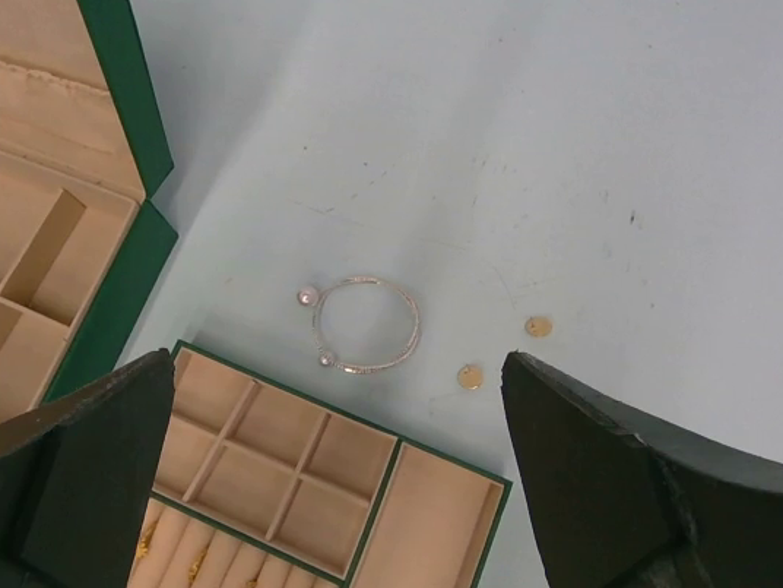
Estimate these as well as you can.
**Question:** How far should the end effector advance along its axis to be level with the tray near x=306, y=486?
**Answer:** 48 millimeters

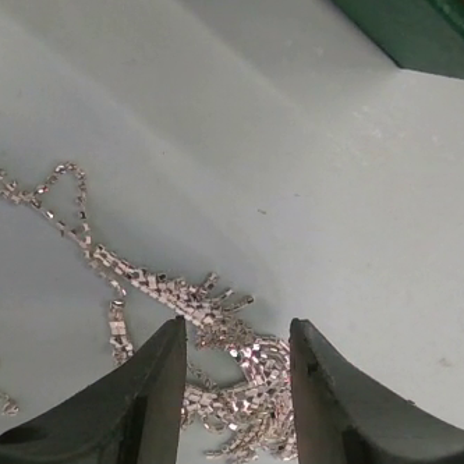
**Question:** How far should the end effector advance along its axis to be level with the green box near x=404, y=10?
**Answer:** 13 millimeters

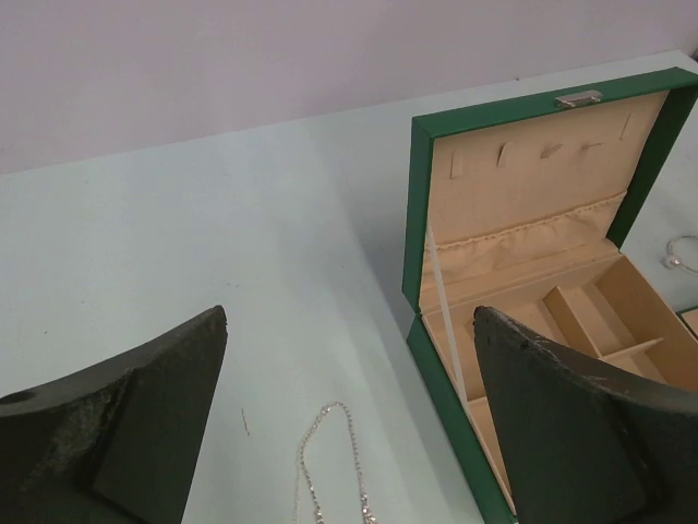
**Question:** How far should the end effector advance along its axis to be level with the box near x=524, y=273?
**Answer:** 167 millimeters

